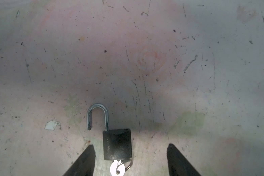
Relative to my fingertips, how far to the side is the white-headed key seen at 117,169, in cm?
Looks like 1.3 cm to the left.
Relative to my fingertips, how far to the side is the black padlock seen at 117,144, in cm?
Looks like 1.3 cm to the left.
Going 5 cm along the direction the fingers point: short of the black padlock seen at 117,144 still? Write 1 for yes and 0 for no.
0
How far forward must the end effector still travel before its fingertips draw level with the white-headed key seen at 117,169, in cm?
Roughly 1.6 cm.
